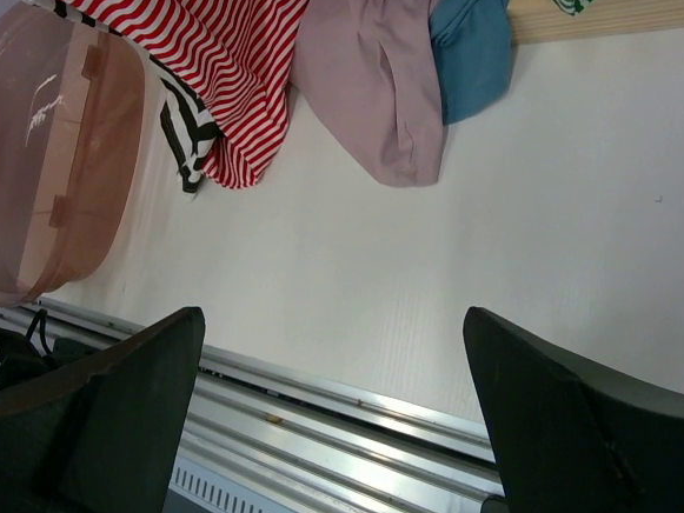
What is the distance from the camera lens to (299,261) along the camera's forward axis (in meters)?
0.48

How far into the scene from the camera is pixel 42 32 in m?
0.67

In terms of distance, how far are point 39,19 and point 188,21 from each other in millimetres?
450

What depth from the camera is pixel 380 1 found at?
1.278ft

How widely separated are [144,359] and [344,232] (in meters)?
0.36

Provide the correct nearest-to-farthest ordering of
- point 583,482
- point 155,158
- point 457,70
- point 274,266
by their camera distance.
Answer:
1. point 583,482
2. point 457,70
3. point 274,266
4. point 155,158

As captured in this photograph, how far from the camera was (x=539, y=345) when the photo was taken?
0.348 ft

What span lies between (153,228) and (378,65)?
362mm

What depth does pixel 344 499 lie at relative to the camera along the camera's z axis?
41.4 cm

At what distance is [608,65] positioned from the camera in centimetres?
35.7

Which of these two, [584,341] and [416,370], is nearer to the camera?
[584,341]

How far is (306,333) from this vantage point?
0.46m

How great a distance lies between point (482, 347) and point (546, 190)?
0.28 metres

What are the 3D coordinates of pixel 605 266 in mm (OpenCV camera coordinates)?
(194, 7, 339)

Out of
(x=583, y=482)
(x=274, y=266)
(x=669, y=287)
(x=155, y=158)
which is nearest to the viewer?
(x=583, y=482)

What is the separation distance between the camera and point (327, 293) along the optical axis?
0.45 m

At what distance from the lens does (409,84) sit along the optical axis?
15.34 inches

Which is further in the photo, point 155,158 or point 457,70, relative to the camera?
point 155,158

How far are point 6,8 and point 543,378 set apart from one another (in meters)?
0.97

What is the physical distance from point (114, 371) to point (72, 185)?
0.52 meters

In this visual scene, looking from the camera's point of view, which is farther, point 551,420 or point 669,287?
point 669,287

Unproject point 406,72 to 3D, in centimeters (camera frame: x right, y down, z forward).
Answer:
(5.4, -15.5, 38.6)

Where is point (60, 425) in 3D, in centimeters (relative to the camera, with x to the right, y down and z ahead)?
(-4.5, 2.7, 7.2)
